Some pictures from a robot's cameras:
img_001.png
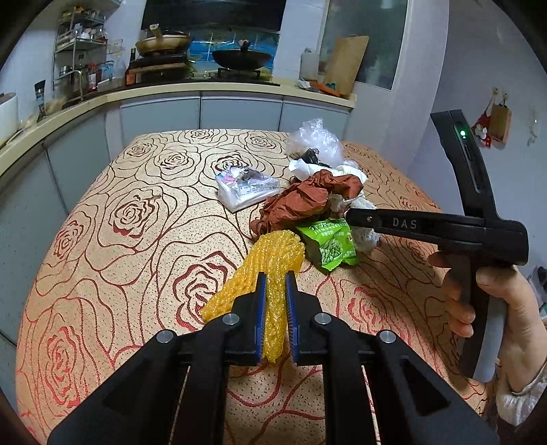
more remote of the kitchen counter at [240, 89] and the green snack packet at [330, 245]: kitchen counter
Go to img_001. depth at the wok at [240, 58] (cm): 75.3
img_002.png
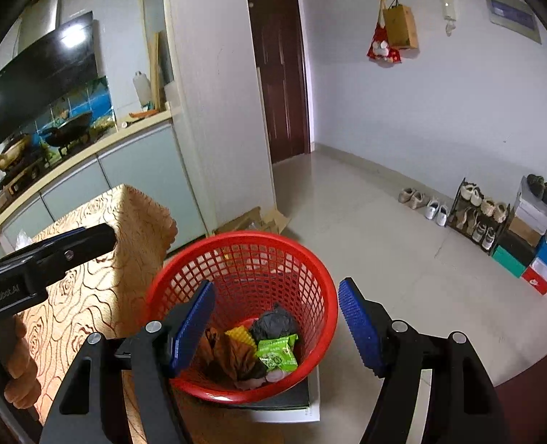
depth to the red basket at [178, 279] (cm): 25.7
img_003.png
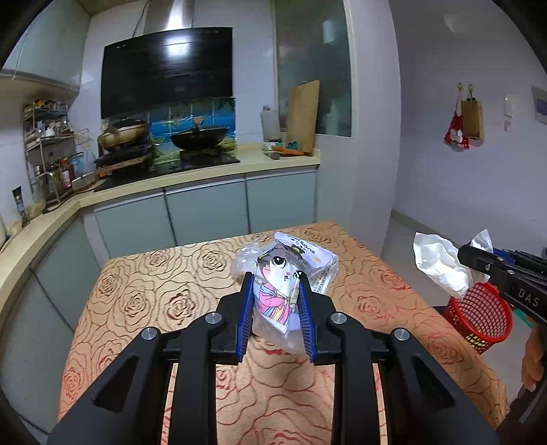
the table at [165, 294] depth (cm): 34.6
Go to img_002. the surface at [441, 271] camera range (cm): 88.8
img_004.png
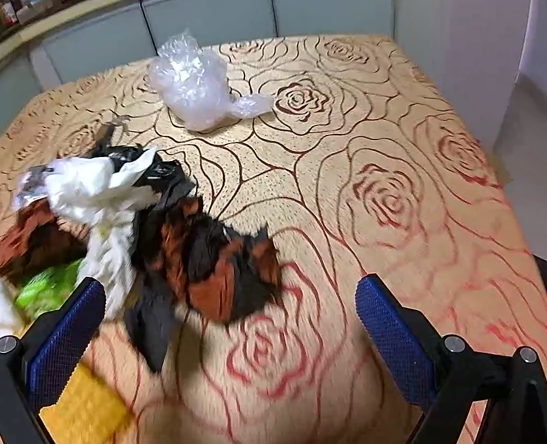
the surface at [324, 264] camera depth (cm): 18.6
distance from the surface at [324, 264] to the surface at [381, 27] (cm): 90.0
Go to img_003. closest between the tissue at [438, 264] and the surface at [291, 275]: surface at [291, 275]
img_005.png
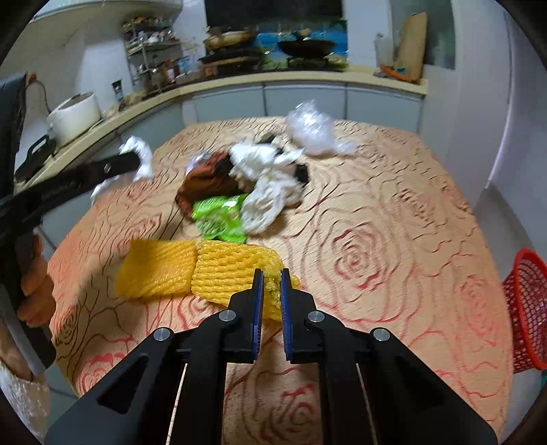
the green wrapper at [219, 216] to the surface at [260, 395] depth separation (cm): 9.6
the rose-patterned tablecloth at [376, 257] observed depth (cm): 17.8
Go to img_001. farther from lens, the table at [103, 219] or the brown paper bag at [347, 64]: brown paper bag
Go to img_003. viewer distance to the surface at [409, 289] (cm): 33.4
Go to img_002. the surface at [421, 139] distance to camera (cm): 124.8
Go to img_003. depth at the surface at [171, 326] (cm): 28.4
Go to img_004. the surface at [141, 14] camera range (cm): 65.7
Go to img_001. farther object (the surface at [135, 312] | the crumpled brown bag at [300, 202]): crumpled brown bag at [300, 202]
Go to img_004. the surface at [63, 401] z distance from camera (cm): 11.5
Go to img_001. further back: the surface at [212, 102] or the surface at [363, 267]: surface at [212, 102]
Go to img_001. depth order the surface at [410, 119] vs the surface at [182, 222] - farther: surface at [410, 119]
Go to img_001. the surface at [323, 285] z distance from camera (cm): 17.5
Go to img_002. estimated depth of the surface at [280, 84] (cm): 168.4
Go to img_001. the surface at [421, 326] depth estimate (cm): 14.8
